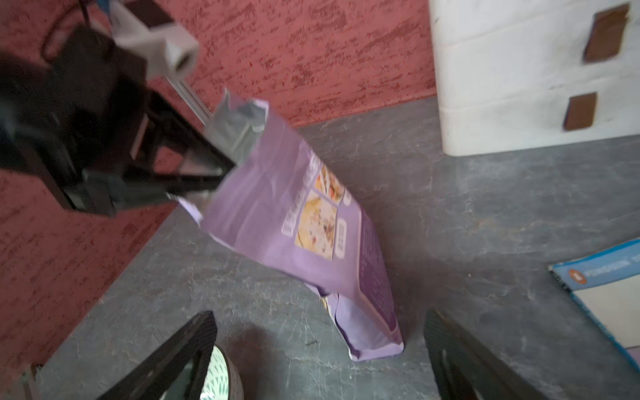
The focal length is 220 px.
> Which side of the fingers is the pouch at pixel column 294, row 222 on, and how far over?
Probably 1.5 cm to the left.
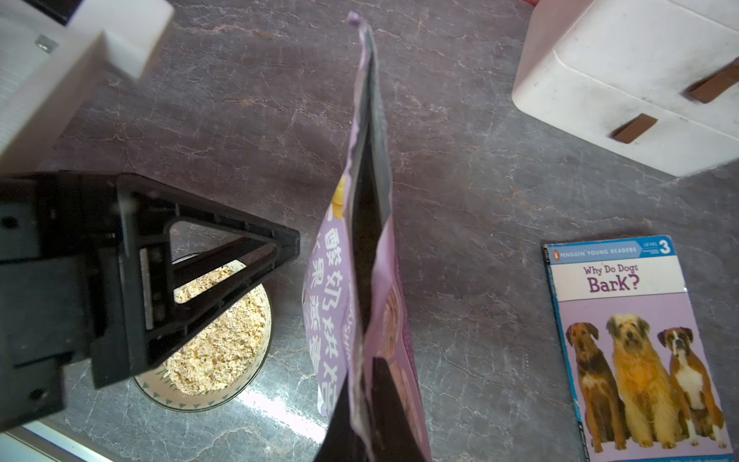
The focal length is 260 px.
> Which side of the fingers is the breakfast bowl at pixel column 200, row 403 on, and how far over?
Probably 13.2 cm to the left.
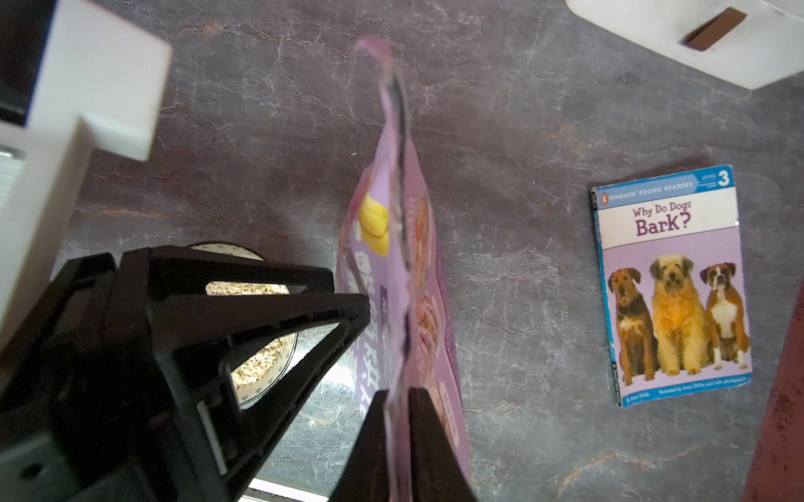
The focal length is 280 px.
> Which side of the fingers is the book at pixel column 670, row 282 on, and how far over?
Probably 30.0 cm to the right.
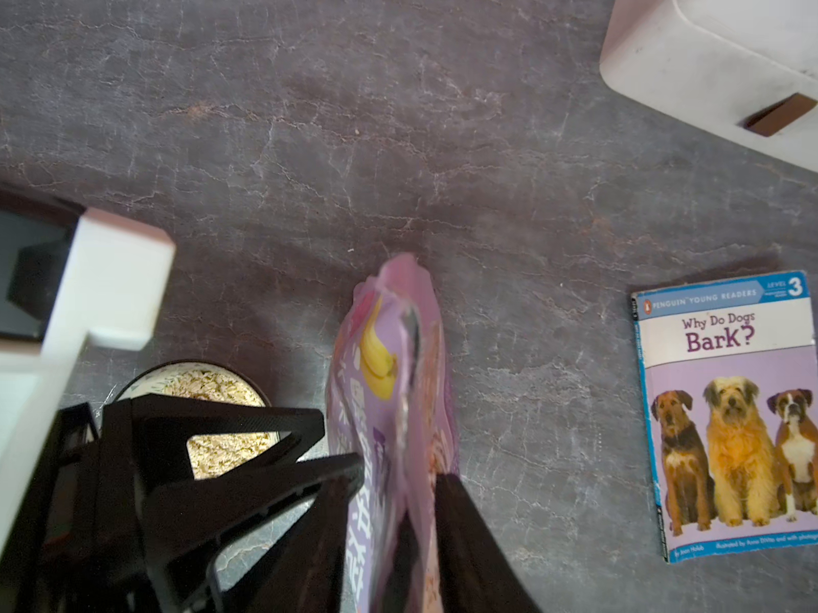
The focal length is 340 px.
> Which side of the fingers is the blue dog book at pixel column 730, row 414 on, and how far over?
Probably 30.9 cm to the right.
